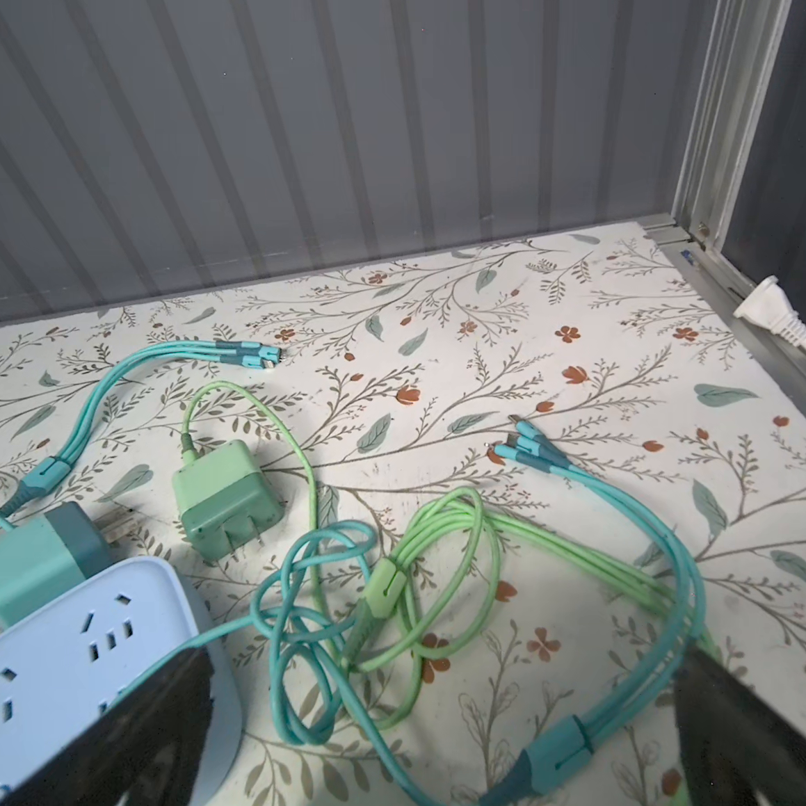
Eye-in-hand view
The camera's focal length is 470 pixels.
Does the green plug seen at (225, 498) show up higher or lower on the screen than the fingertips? Higher
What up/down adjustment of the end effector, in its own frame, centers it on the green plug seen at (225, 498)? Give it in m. 0.051 metres down
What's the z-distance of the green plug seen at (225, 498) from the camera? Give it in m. 0.226 metres
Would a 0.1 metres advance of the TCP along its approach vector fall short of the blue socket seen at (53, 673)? No
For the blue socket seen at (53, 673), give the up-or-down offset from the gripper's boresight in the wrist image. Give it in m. 0.076 metres down
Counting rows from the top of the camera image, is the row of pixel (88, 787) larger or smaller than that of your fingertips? Larger
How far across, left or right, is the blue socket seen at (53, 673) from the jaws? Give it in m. 0.145 metres to the left
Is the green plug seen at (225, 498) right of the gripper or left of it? Left
